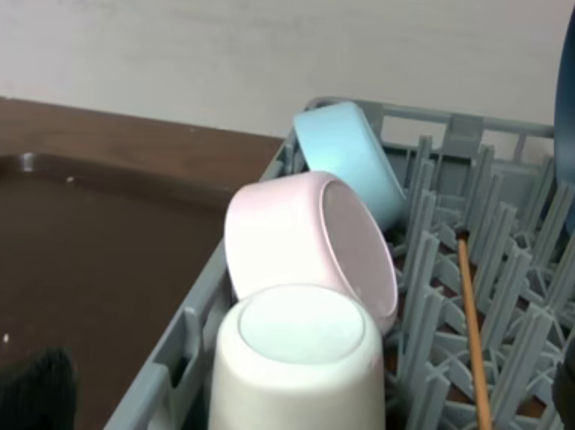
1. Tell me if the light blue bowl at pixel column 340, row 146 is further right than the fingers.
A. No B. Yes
B
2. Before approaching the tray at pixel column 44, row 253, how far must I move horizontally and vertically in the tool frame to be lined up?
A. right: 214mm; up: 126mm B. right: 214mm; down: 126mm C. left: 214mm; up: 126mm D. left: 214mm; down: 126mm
D
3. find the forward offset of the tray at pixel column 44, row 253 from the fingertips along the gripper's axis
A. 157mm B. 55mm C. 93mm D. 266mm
D
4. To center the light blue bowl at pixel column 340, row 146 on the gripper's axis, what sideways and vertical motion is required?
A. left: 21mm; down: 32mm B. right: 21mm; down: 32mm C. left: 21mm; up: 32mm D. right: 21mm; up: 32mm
B
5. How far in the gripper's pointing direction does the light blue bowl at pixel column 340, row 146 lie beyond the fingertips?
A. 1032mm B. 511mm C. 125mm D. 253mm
D
